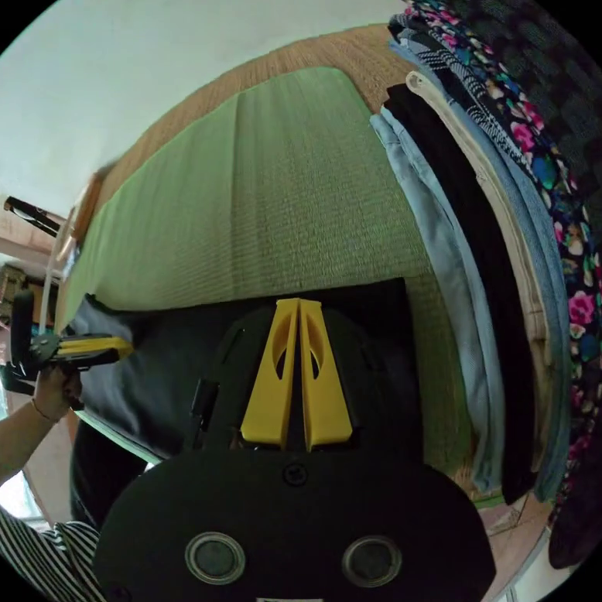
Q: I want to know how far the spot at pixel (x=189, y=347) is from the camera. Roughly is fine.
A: 9 inches
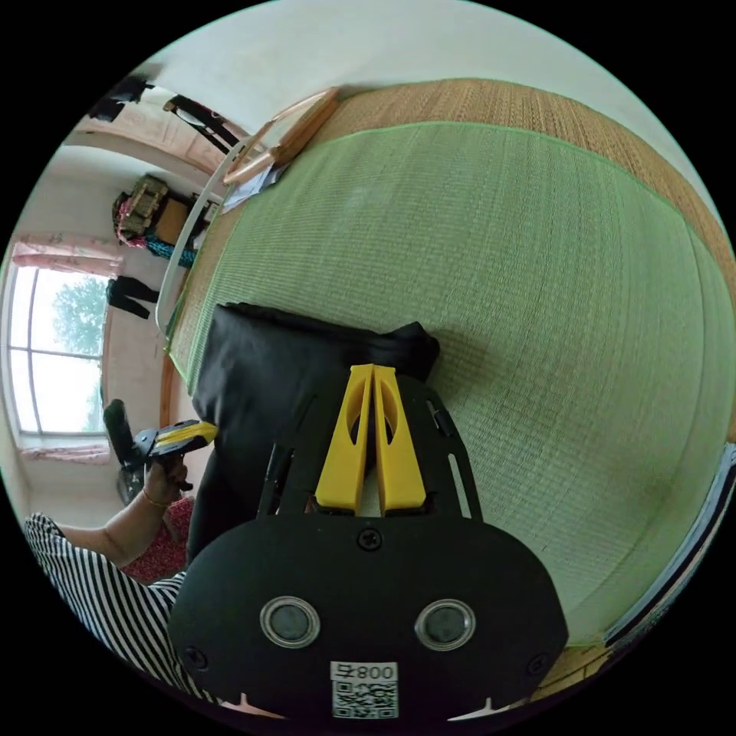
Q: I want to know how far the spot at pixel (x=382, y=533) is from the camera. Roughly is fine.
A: 2 inches
